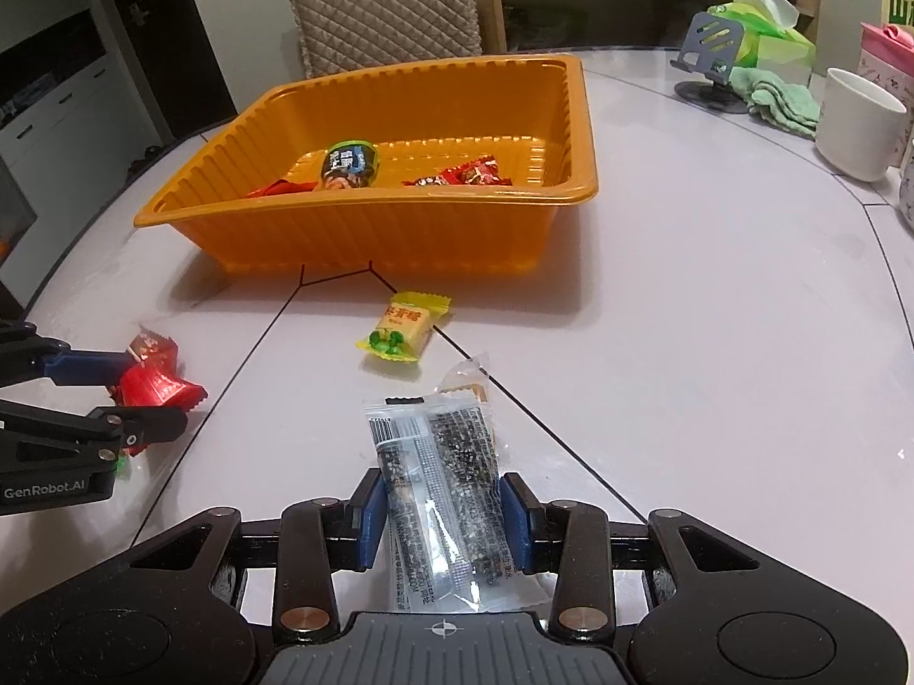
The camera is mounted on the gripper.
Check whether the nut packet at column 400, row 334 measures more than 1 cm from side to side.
yes
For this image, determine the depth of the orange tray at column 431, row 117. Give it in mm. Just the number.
355
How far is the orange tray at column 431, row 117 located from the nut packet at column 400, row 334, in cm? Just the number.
23.3
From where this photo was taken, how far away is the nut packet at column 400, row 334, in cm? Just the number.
22.5
